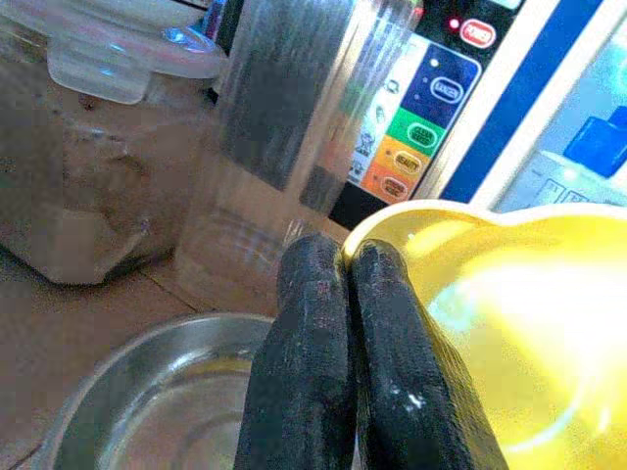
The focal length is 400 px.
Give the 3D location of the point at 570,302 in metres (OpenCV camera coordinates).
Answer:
(0.085, 0.022, 0.131)

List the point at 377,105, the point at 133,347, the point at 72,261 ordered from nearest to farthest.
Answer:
the point at 133,347 < the point at 72,261 < the point at 377,105

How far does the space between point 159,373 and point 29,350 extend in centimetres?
6.7

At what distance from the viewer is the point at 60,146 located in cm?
18.4

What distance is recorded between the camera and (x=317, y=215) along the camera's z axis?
0.928ft

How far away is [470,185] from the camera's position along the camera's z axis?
9.85 inches

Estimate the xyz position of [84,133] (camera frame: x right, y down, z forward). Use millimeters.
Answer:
(-108, -48, 182)

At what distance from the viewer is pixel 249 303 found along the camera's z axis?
0.897ft

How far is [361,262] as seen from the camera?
86 millimetres

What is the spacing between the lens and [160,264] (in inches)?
10.59

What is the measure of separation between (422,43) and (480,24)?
3.2 centimetres

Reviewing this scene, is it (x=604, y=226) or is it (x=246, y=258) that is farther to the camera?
(x=246, y=258)

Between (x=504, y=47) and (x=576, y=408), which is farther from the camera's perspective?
(x=504, y=47)

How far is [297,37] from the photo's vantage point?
201 mm

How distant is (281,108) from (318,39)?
0.135ft

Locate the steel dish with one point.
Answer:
(147, 402)

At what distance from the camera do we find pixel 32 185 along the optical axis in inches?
7.73

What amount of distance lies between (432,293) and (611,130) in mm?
177
